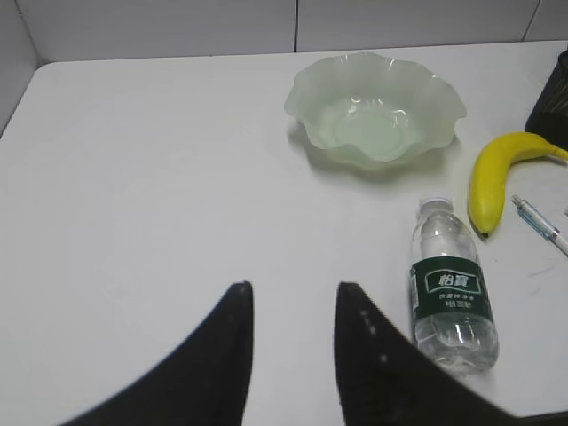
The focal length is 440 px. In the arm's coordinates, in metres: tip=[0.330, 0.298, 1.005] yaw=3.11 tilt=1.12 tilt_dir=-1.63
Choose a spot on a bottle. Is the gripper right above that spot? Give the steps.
Bottle: pixel (452, 284)
Going straight down, the gripper lands: below the picture
Gap right in the picture: about 0.138 m
Gap up in the picture: about 0.131 m
Picture right, in the arm's axes = (cos(yaw), sin(yaw)) = (cos(3.11), sin(3.11)) = (-1.000, 0.032)
Picture up, in the arm's axes = (-sin(yaw), cos(yaw)) = (-0.032, -1.000)
Move = gap right * picture right + gap up * picture up = 0.138 * (-1.000, 0.032) + 0.131 * (-0.032, -1.000) = (-0.142, -0.127) m
New position = tip + move = (0.330, 0.298) + (-0.142, -0.127) = (0.188, 0.171) m
Length of the move = sqrt((-0.142)^2 + (-0.127)^2) = 0.191 m
Lined up (within 0.02 m)? 0.191 >= 0.02, so no
